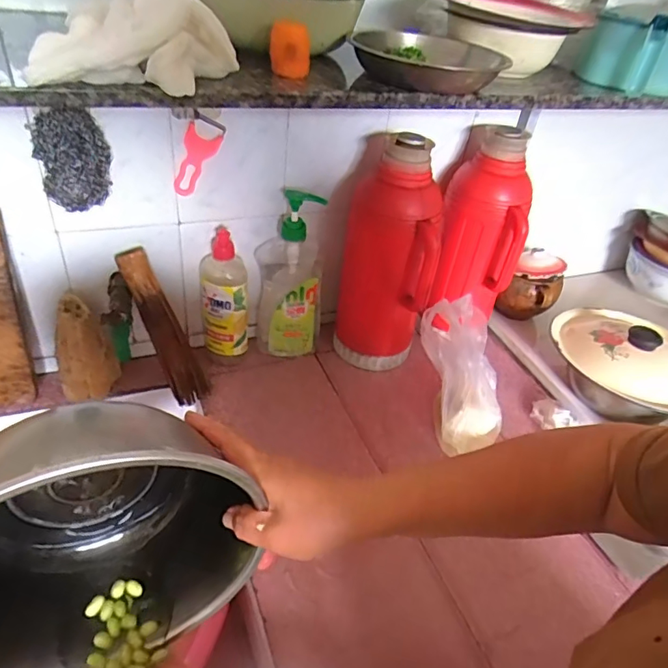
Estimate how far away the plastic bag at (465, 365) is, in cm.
72.2
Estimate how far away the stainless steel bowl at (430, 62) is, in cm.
52.6
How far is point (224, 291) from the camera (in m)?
0.73
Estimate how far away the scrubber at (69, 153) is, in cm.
57.7
